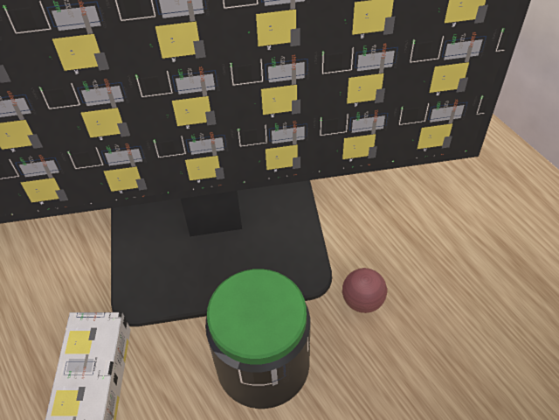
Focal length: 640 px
1. How far does the camera sit from the jar at pixel <259, 338> in centimetres? Round it.
49cm
2. If you stretched a string from the ball at pixel <364, 290> straight to the jar at pixel <259, 338>, how long would it be in centimetres? Round it.
14cm
3. Can you measure the monitor at pixel <232, 123> to the point at <445, 200> in centimetres? Round it.
28cm
4. need distance the point at <344, 283> to the point at <97, 389>
In centimetres, please. Round it.
24cm
5. If you measured straight from the point at <421, 148> to the point at <105, 409> with a ruler, what would you get in centimetres? Round it.
36cm
6. The point at <421, 148> is how far from the camera in centimetres? Round it.
60cm
7. What's the z-distance of the monitor at pixel <232, 123> from the camera in centimetres? Round it.
53cm
8. Camera distance of the ball at pixel <364, 290> in centimetres? Round it.
59cm
